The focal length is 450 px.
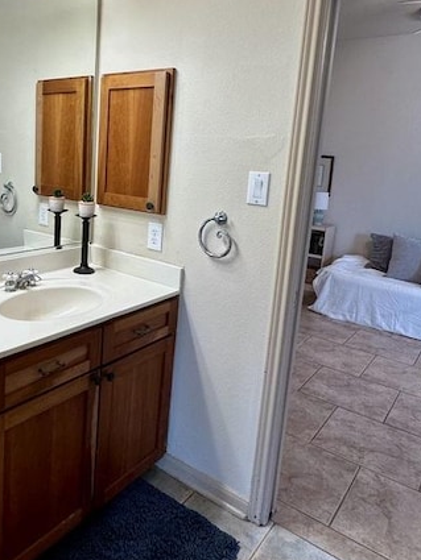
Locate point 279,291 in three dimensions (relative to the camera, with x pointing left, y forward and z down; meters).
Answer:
(-0.22, 1.69, 0.03)

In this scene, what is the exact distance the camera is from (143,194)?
1.86 meters

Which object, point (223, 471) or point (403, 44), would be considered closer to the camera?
point (223, 471)

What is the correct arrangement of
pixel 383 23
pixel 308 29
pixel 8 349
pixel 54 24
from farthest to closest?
pixel 383 23 → pixel 54 24 → pixel 308 29 → pixel 8 349

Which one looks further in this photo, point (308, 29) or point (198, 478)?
point (198, 478)

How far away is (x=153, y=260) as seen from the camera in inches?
76.9

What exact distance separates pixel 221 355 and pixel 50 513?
32.4 inches

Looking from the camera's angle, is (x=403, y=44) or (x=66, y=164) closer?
(x=66, y=164)

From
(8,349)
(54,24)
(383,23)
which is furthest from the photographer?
(383,23)

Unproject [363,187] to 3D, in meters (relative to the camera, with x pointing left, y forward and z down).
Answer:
(-1.51, 4.87, -0.99)

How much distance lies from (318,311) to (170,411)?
8.70ft

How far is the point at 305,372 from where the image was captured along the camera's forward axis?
10.8 feet

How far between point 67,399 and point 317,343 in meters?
2.67

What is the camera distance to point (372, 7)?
3.58 metres

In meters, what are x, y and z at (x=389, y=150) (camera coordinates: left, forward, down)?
(-1.71, 4.69, -1.32)

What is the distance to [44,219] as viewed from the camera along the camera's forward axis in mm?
1981

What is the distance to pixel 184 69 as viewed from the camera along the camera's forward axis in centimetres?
169

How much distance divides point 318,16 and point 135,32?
0.77 meters

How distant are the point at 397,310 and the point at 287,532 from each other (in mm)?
2603

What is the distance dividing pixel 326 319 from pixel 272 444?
8.63 feet

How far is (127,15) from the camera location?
1.77 meters

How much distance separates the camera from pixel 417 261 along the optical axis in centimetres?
436

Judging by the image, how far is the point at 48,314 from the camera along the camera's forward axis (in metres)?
1.77
